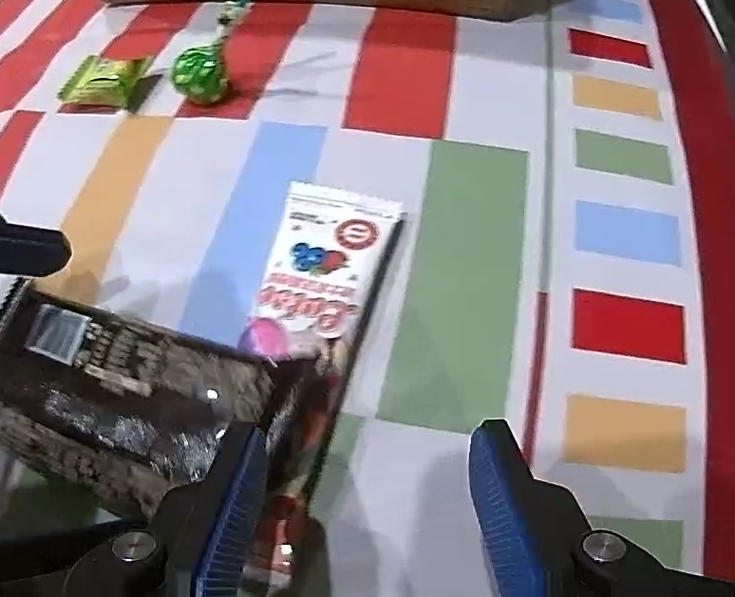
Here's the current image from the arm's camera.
Looking at the spot at column 314, row 581 and the spot at column 155, row 137, the camera sits closer to the spot at column 314, row 581.
Looking at the spot at column 21, row 344 and the spot at column 467, row 94, the camera sits closer to the spot at column 21, row 344.
The depth at the spot at column 317, row 143 is 22.4 centimeters.
The estimated depth of the spot at column 141, row 269 from the camera is 20.1 centimeters.
The image puts the spot at column 575, row 98 at a depth of 23.0 centimeters.
